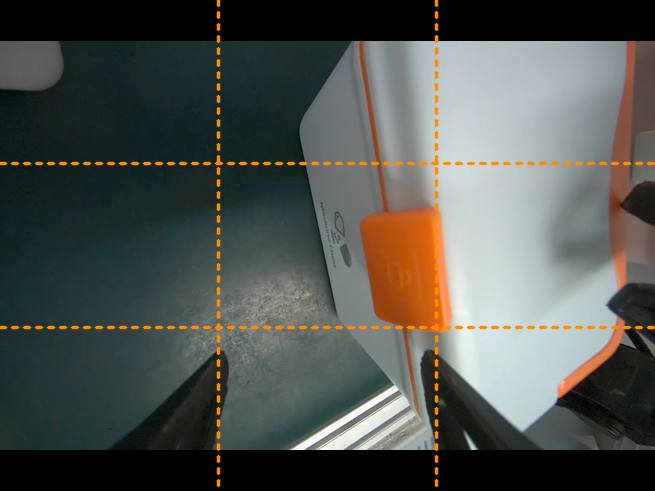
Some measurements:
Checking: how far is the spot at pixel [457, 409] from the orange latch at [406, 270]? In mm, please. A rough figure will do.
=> 47 mm
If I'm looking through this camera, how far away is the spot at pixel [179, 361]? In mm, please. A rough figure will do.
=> 199 mm
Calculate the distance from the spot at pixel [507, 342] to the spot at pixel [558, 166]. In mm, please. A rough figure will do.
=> 78 mm
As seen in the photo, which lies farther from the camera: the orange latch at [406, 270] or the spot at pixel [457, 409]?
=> The orange latch at [406, 270]
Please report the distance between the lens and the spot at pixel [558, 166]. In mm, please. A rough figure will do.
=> 100 mm
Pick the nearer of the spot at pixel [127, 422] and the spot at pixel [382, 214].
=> The spot at pixel [382, 214]
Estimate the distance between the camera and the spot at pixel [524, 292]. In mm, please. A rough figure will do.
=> 106 mm
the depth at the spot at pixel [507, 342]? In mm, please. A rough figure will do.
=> 108 mm
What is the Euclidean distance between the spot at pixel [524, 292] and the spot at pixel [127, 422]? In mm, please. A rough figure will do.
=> 297 mm
